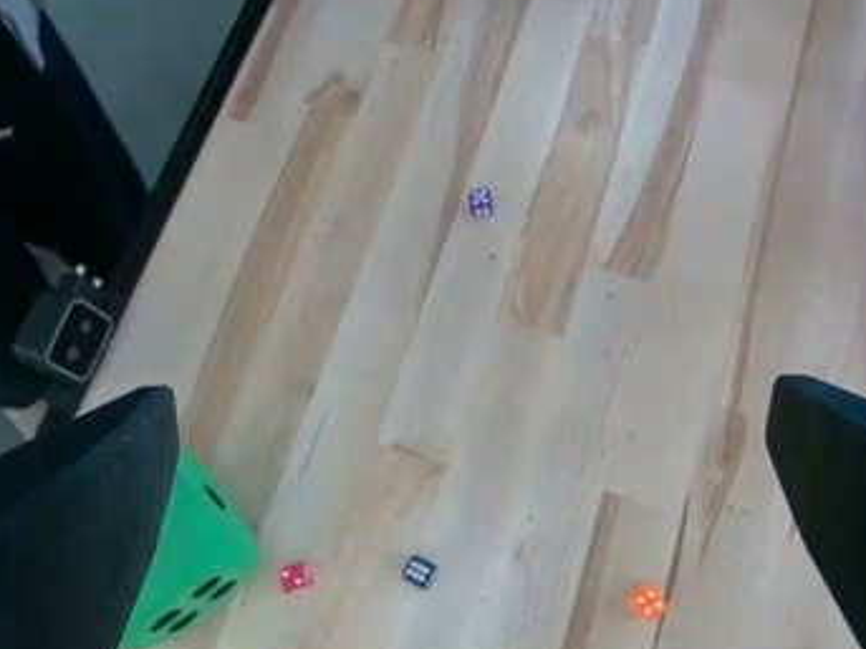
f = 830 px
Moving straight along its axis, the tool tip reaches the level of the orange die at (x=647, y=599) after 25.2 cm.
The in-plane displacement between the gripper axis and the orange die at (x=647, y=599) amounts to 11.3 cm right and 25.1 cm down.
